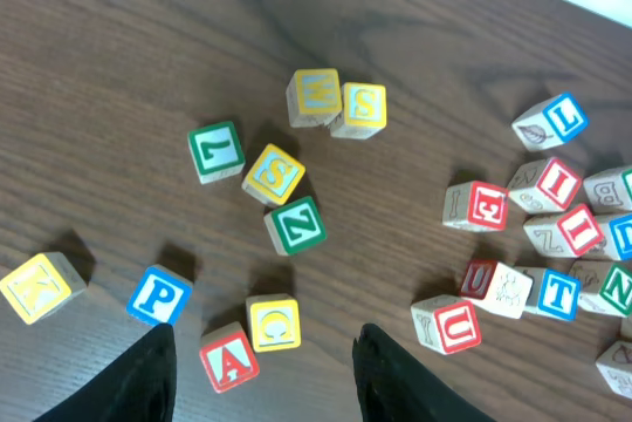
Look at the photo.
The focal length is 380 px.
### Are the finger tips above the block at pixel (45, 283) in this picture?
No.

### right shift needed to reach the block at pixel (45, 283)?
No

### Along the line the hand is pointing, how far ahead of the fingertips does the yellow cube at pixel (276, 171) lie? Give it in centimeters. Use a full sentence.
The forward offset of the yellow cube at pixel (276, 171) from the gripper's fingertips along the gripper's pointing direction is 16.1 cm.

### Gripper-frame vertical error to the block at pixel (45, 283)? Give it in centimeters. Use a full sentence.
The up/down offset of the block at pixel (45, 283) from the tool axis, in the tool frame, is 6.1 cm down.

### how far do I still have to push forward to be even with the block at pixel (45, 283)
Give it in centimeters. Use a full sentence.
Measured along the approach axis, the fingertips are short of the block at pixel (45, 283) by 10.7 cm.

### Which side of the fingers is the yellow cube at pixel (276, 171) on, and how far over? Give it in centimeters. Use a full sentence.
Lining my fingers up with the yellow cube at pixel (276, 171) takes a sideways move of 0.9 cm right.

